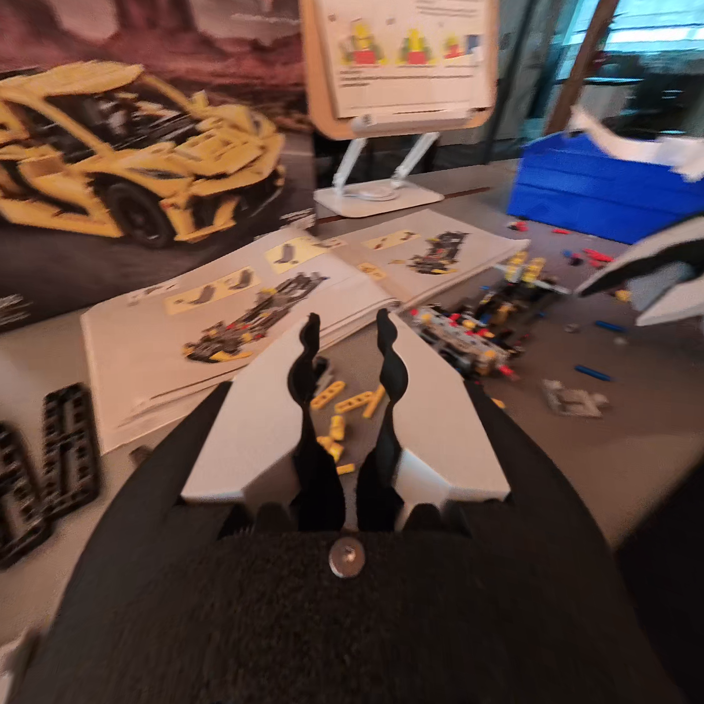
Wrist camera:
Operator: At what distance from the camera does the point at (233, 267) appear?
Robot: about 35.5 cm
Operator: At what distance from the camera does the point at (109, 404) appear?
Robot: about 22.5 cm
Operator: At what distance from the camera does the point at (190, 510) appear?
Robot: about 6.0 cm
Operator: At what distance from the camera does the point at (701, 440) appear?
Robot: about 21.0 cm
